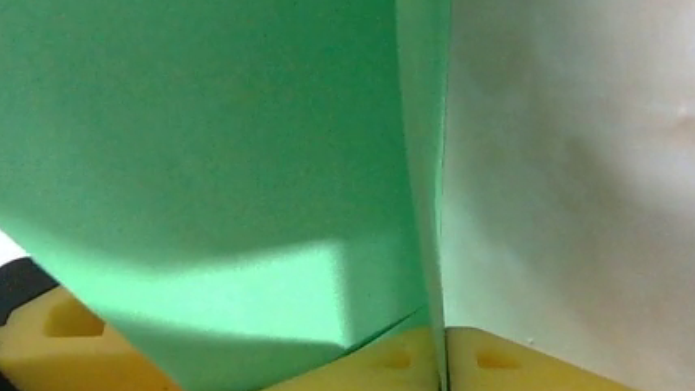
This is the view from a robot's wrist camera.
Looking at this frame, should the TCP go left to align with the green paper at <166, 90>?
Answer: Yep
